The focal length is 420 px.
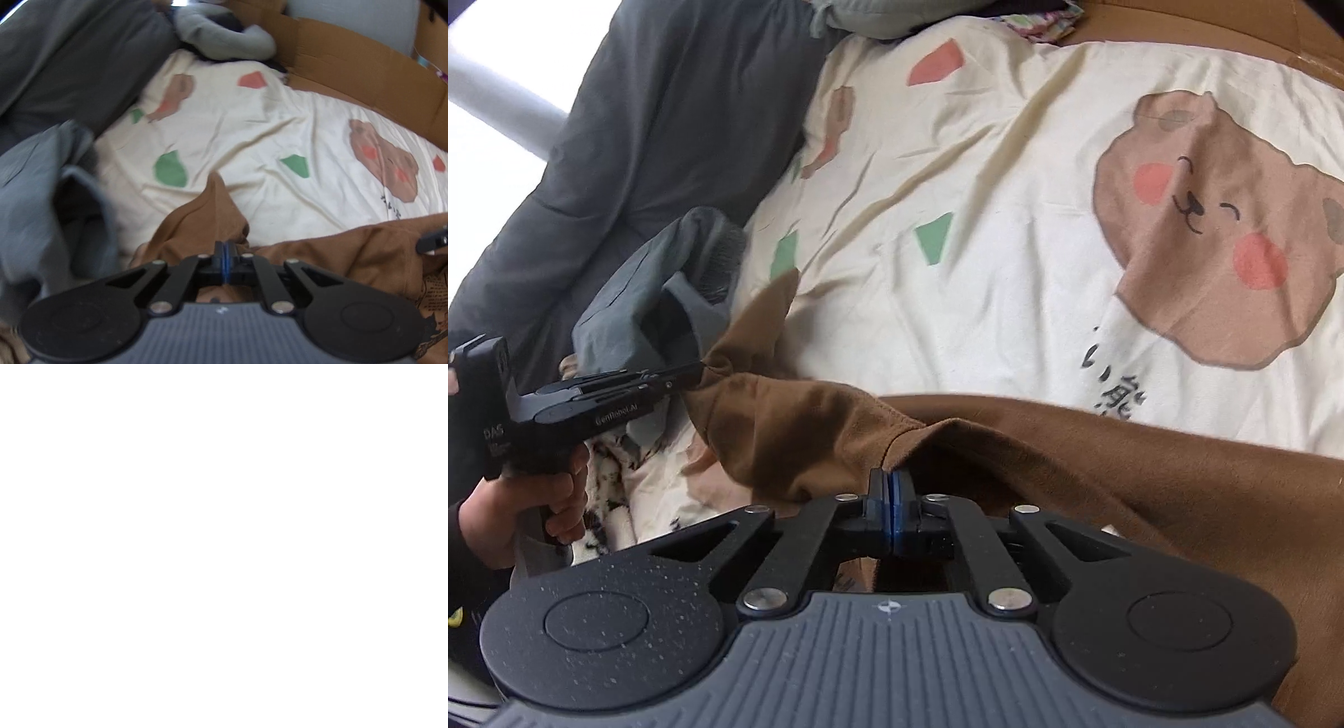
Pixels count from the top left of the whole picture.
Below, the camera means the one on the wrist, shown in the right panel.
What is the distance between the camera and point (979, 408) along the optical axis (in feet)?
0.67

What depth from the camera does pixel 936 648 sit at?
4.7 centimetres

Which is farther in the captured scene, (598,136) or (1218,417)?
(598,136)

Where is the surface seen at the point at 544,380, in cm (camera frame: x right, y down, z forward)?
(-67.5, -0.1, 59.5)

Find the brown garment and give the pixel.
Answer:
(796, 427)

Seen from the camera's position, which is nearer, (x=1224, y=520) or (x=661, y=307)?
(x=1224, y=520)

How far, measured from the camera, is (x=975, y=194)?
0.30 metres

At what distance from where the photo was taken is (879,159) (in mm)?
403

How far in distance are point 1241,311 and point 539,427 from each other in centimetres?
39.8

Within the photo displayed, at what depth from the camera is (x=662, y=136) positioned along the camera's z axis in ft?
1.58

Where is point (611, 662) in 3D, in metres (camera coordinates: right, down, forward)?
(-0.037, 0.037, 0.035)

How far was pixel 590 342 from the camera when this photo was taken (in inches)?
17.25

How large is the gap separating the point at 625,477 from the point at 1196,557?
677 mm

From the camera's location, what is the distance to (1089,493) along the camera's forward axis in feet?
0.46

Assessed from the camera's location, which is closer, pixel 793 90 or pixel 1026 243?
pixel 1026 243

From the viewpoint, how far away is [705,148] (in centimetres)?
51.9

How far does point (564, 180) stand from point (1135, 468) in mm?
795

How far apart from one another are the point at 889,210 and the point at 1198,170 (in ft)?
0.89
